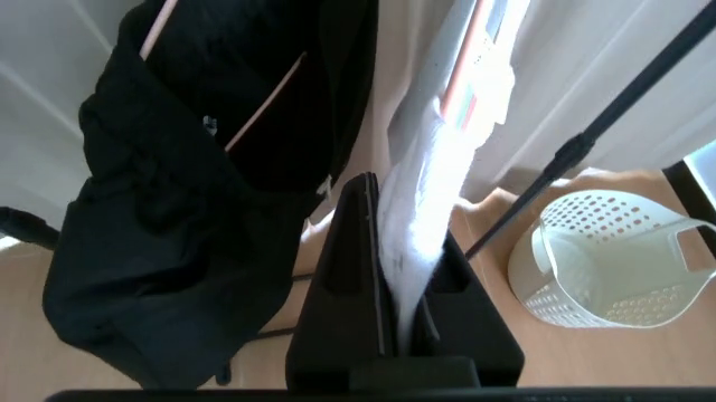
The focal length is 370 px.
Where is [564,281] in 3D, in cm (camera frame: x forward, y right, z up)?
(122.8, 70.5, -27.2)

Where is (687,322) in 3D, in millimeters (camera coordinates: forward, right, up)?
(1167, 1064, -388)

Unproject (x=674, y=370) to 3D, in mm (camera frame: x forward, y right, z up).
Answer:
(1099, 961, -510)

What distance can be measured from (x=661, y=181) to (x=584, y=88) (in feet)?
2.73

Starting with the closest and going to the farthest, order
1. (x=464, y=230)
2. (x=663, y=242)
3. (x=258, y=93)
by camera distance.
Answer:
(x=258, y=93) < (x=663, y=242) < (x=464, y=230)

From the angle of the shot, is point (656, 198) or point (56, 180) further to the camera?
point (656, 198)

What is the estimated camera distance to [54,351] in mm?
1143

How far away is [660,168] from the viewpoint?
4.563 feet

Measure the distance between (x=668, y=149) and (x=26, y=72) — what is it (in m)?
1.77

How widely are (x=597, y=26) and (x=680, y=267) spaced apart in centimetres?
70.9

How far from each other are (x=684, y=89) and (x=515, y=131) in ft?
1.43

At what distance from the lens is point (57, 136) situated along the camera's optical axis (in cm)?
72.2

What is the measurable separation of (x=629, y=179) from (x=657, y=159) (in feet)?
0.36

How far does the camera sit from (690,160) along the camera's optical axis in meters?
1.33

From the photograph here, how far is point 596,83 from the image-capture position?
0.88 meters

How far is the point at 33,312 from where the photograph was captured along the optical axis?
119.9cm

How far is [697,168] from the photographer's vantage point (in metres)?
1.30

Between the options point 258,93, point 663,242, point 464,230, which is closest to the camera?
point 258,93

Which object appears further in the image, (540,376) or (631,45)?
(540,376)

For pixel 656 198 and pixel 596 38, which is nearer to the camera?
pixel 596 38

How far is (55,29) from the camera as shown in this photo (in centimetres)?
52.1

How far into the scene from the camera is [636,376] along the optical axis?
1090 millimetres

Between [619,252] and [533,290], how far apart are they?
342 millimetres
